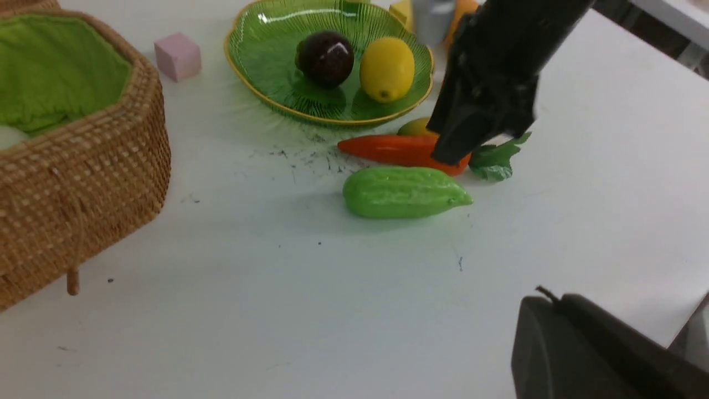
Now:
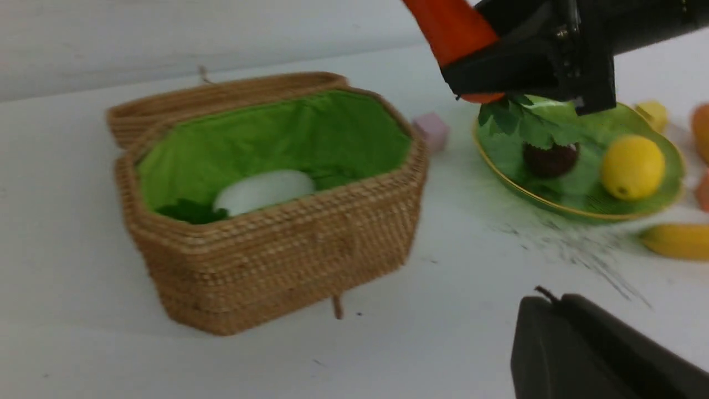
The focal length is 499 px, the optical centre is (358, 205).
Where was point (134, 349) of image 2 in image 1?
out of view
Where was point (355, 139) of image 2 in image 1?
[69, 75]
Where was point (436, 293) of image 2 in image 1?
[206, 234]
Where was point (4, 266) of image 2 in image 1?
out of view
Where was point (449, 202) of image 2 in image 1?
[210, 132]
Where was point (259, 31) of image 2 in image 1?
out of view
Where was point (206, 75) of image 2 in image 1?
out of view
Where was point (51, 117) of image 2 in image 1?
out of view
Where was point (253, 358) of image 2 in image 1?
out of view
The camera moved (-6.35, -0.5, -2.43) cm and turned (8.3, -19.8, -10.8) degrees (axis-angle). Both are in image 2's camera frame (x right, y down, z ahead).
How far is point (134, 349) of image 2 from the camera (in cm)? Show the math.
Same point in image 1: out of view, so can't triangulate
Depth by eye: about 42.6 cm
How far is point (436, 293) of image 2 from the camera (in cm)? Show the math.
Same point in image 1: (206, 234)
Lens distortion: small
Without the rotation = (206, 234) rotated by (-8.3, 19.8, 10.8) degrees = (372, 293)
Disparity in x = 372 - 436 = -64 px
Pixels from centre = 372 - 358 = 14 px
Depth = (focal length * move right - pixels from centre * move ahead) / disparity = (499 * (-6.35) - 14 * (-2.43)) / (-64) = (-3168.65 - (-34.02)) / (-64) = -3134.63 / (-64) = 49.0 cm
